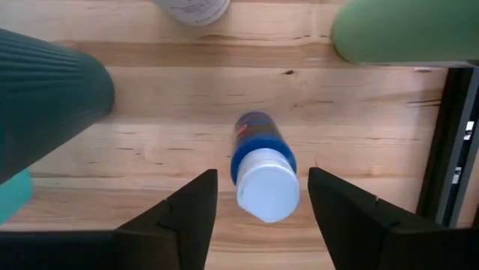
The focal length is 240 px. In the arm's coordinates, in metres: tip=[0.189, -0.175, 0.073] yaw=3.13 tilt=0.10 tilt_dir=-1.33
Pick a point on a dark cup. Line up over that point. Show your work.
Dark cup: pixel (45, 105)
Where the gripper would land: (267, 177)
Error right in the image: about -0.098 m
Error up in the image: about 0.031 m
Image right, in the arm's axes = (cos(yaw), sin(yaw)) = (cos(3.13), sin(3.13)) = (-1.000, 0.012)
Image up, in the arm's axes = (-sin(yaw), cos(yaw)) = (-0.012, -1.000)
Move = error right * image right + error up * image up = -0.098 * (-1.000, 0.012) + 0.031 * (-0.012, -1.000) = (0.098, -0.032) m
Target = tip + move = (0.189, -0.175) + (0.098, -0.032) = (0.287, -0.207) m
Distance to move = sqrt(0.098^2 + (-0.032)^2) = 0.103 m
Lined up to begin with (within 0.02 m)? 0.103 >= 0.02, so no
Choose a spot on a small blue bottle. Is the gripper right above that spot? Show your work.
Small blue bottle: pixel (261, 169)
Where the gripper would land: (267, 177)
Error right in the image: about -0.003 m
Error up in the image: about 0.008 m
Image right, in the arm's axes = (cos(yaw), sin(yaw)) = (cos(3.13), sin(3.13)) = (-1.000, 0.012)
Image up, in the arm's axes = (-sin(yaw), cos(yaw)) = (-0.012, -1.000)
Move = error right * image right + error up * image up = -0.003 * (-1.000, 0.012) + 0.008 * (-0.012, -1.000) = (0.003, -0.008) m
Target = tip + move = (0.189, -0.175) + (0.003, -0.008) = (0.192, -0.183) m
Distance to move = sqrt(0.003^2 + (-0.008)^2) = 0.009 m
Lined up (within 0.02 m)? 0.009 < 0.02, so yes
